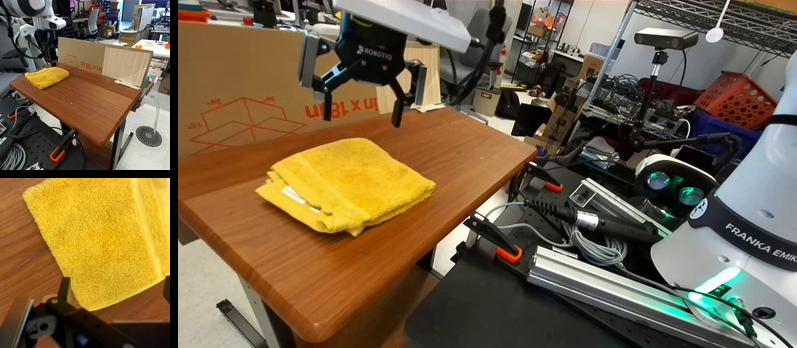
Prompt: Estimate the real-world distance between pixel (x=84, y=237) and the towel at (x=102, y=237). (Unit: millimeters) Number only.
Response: 25

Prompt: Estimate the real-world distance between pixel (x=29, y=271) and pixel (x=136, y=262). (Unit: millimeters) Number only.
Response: 157

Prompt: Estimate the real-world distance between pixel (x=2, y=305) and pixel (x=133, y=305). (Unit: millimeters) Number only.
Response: 210

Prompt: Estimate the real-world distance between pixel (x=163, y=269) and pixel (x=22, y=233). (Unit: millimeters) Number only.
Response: 210

